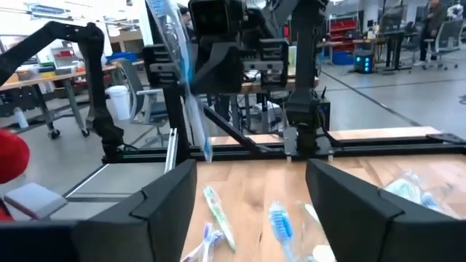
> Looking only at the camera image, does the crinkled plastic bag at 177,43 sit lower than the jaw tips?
No
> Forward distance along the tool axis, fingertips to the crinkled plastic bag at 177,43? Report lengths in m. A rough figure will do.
Around 0.14 m
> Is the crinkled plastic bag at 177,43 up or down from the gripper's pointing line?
Up
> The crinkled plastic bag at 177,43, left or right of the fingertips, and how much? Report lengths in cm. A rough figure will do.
Left by 6 cm
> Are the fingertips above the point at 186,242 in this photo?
Yes
